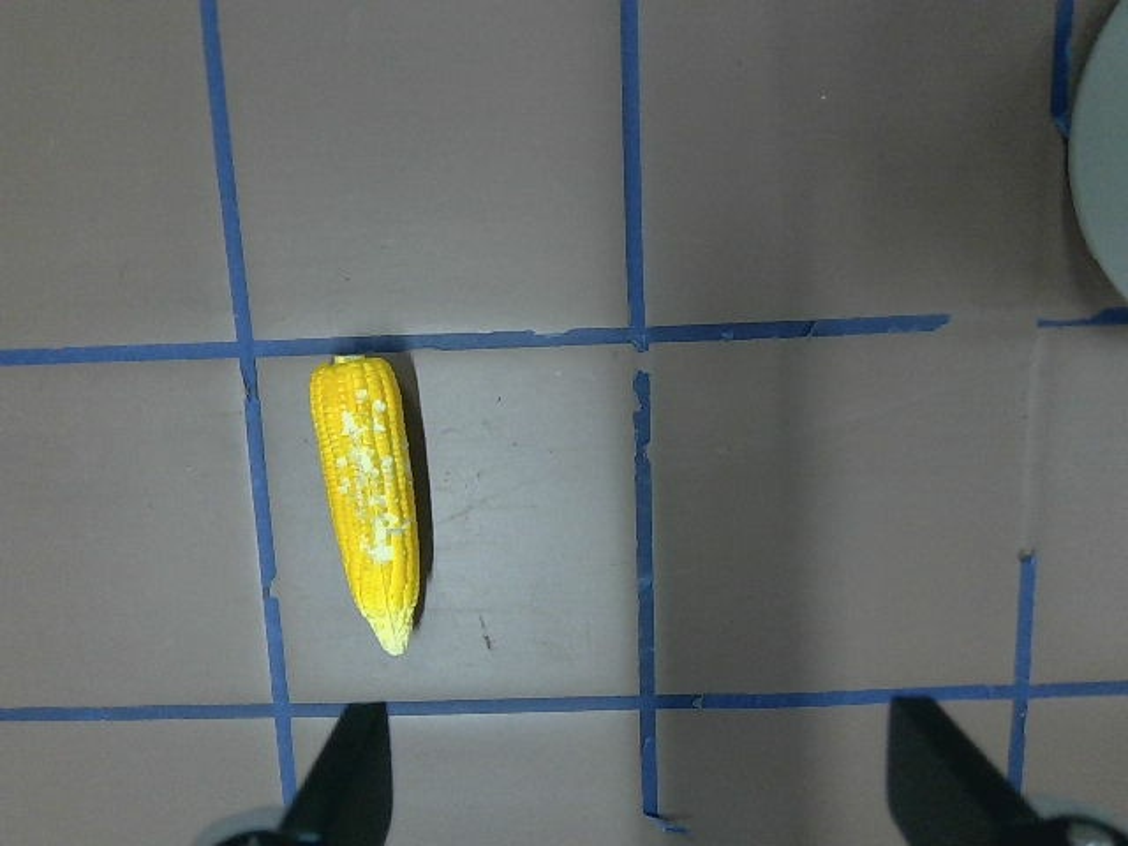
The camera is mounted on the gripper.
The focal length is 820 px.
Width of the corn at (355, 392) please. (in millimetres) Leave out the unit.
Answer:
47
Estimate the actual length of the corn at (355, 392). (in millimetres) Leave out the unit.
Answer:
180
